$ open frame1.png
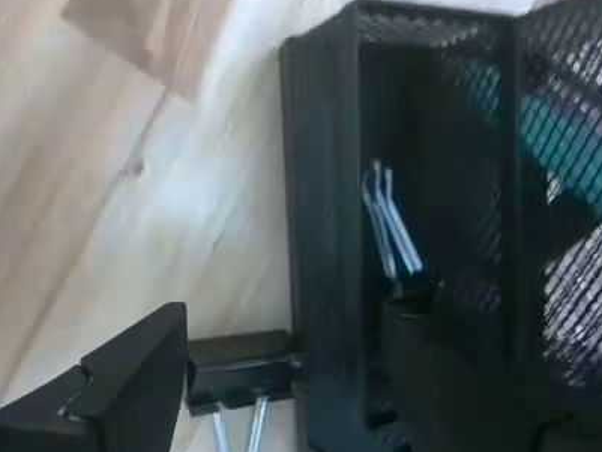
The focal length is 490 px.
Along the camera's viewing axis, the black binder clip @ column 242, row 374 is 13.7 centimetres out.
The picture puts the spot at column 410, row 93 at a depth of 14.6 centimetres.
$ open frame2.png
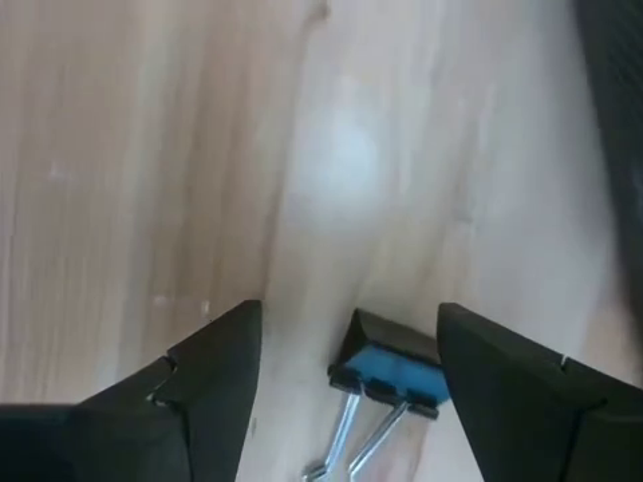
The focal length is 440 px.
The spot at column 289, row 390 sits 11.3 centimetres from the camera.
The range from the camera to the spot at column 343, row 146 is 10.4 centimetres.
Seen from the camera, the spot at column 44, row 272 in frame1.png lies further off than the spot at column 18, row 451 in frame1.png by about 8.0 centimetres.
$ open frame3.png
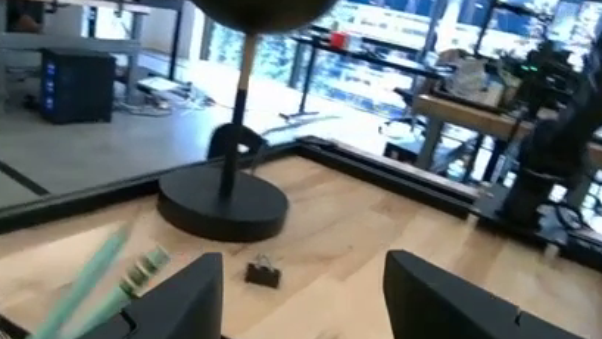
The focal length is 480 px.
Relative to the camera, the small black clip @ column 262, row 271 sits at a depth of 42.8 centimetres.
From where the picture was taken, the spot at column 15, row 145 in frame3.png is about 268.8 centimetres away.
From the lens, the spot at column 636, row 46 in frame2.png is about 10.3 centimetres away.
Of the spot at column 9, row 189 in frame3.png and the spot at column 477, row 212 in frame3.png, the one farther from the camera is the spot at column 9, row 189 in frame3.png.
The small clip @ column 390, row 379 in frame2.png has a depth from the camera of 10.8 centimetres.
